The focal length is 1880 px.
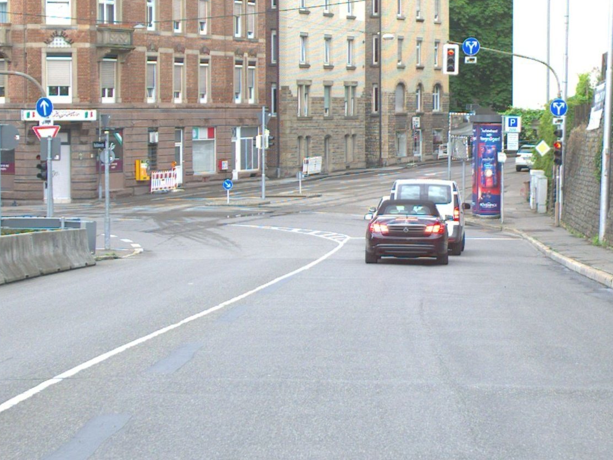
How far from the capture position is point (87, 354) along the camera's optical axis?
17.0 m

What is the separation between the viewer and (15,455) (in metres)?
10.8

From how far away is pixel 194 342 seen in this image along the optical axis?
59.7 ft

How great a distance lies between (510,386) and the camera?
15008 millimetres

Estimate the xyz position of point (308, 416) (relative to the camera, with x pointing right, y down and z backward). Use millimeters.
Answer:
(11, 1233, -12544)

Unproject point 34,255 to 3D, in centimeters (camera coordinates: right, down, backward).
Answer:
(-494, 45, -3422)

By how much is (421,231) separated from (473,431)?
1093 inches

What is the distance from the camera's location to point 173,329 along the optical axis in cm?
1988

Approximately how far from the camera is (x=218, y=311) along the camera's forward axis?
22722 mm

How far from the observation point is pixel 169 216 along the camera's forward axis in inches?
2719

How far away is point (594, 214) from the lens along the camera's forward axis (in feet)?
193

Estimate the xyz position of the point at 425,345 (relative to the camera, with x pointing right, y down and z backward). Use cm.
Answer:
(116, 112, -1825)

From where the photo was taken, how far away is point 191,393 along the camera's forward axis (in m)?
14.1
